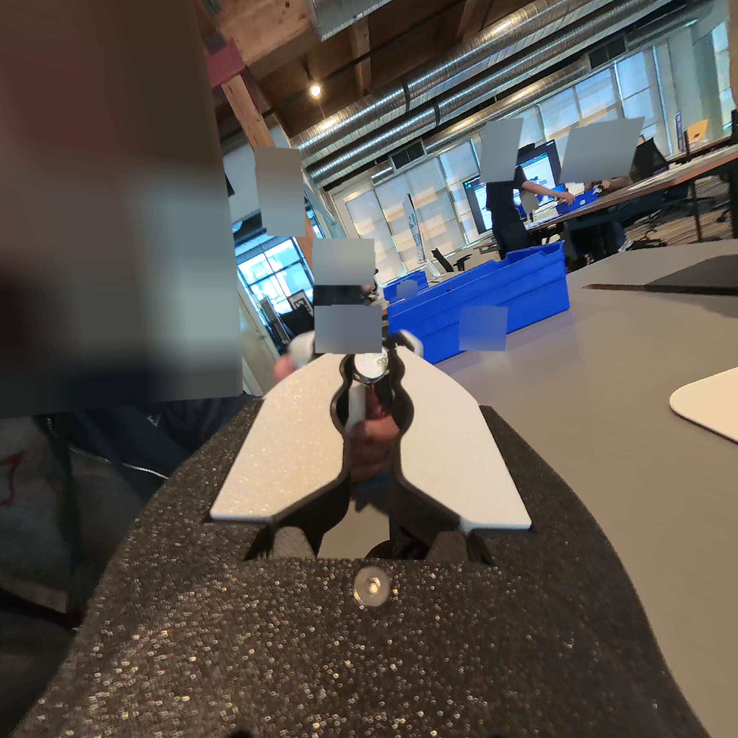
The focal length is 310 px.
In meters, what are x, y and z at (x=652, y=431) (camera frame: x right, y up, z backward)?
(0.177, -0.039, -0.194)

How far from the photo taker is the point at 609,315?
1.265ft

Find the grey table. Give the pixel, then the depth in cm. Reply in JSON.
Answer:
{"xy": [559, 399], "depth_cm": 26.6}

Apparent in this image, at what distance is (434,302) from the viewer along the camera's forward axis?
1.520 ft

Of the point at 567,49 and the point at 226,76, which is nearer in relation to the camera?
the point at 226,76

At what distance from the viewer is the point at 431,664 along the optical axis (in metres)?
0.042

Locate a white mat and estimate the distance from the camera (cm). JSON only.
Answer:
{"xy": [711, 403], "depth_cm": 19.1}

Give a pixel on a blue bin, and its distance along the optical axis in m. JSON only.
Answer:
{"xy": [479, 291], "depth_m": 0.461}

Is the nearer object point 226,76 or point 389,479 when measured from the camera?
point 389,479

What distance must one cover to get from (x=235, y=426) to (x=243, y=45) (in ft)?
12.045

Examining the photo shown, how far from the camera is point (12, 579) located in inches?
8.06

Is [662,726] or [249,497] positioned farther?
[249,497]

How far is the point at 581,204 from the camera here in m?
2.698

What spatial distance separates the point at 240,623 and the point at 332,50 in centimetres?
481.5

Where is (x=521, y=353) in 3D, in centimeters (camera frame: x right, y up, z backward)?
(19.3, 2.0, -39.1)

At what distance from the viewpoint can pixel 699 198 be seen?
400.4 centimetres

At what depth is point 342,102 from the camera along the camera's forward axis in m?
4.173

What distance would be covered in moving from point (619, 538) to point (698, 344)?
8.48 inches

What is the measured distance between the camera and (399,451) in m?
0.079

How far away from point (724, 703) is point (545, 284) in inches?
18.16
